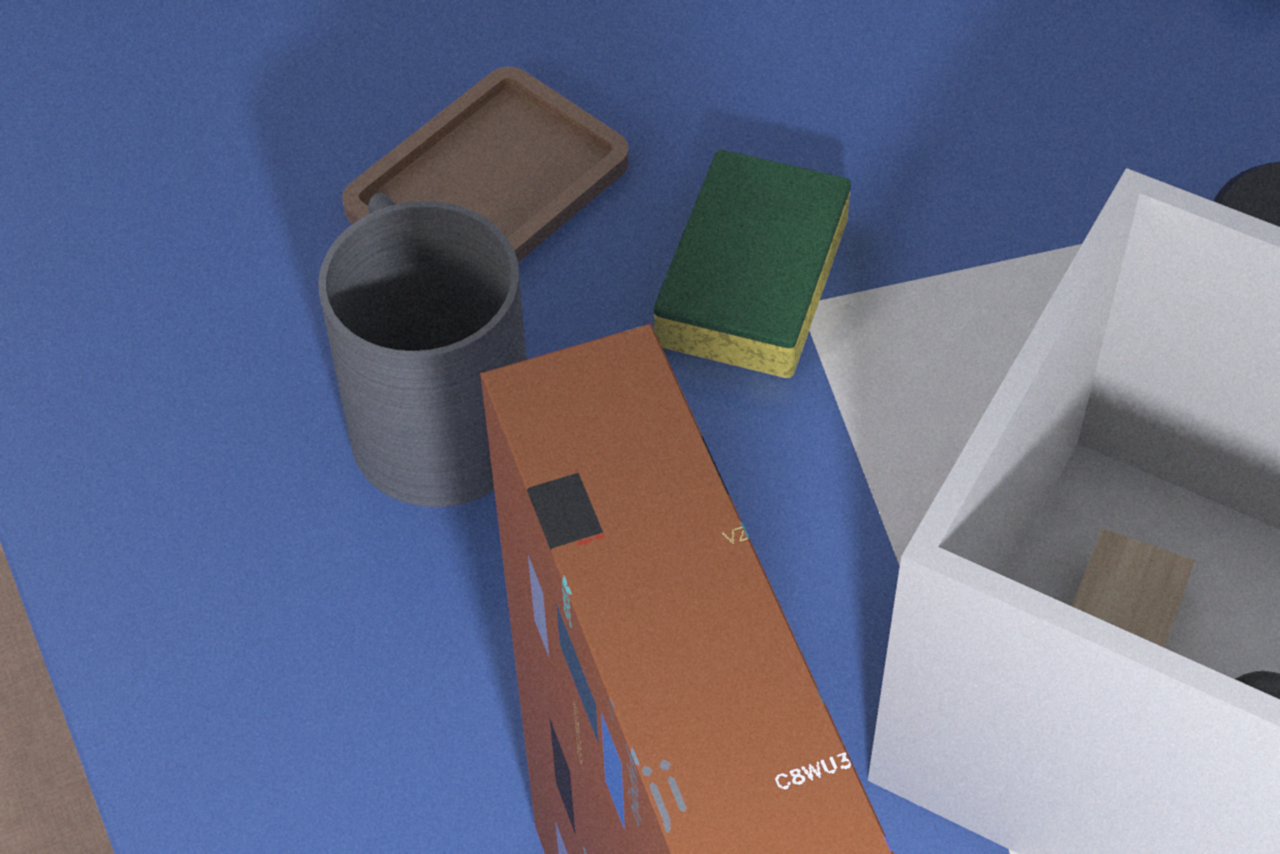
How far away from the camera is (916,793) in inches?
35.45

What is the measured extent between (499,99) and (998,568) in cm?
36.4

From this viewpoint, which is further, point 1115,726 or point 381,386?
point 381,386

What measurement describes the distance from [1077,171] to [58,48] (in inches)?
20.28

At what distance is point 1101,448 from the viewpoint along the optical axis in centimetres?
99.7

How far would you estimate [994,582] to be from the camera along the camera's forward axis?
2.520 ft

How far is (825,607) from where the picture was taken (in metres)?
0.961

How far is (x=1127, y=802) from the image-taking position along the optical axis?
0.821 meters

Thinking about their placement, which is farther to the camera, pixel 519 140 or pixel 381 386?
pixel 519 140

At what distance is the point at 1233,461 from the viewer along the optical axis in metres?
0.958

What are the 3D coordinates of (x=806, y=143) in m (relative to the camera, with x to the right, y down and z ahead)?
(0.081, -0.139, 1.113)

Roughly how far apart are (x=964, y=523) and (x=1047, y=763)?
9.7cm

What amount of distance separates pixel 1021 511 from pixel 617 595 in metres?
0.357

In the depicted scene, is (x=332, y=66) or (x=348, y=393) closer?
(x=348, y=393)

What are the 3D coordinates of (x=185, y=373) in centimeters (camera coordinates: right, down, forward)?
(-20.7, -2.4, 103.7)

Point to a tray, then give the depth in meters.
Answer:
(501, 159), 1.105 meters

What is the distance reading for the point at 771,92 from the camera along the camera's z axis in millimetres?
1133

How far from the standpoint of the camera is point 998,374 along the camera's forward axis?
102.9 centimetres
